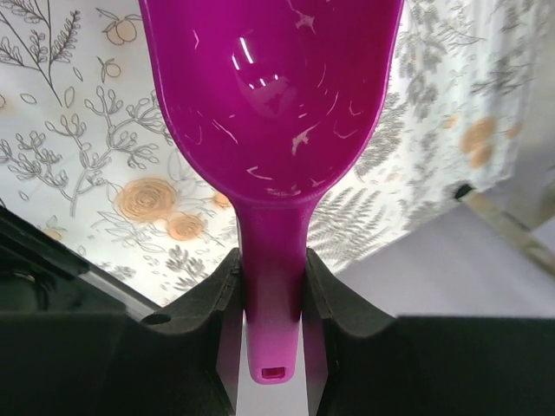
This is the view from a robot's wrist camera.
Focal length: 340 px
Which object has the greater depth, pixel [78, 372] or pixel [316, 388]? Answer: pixel [316, 388]
Between pixel [103, 309] and pixel [287, 101], which is further from where the shot was taken? Answer: pixel [103, 309]
More than 10 cm between the camera and pixel [59, 239]? Answer: yes
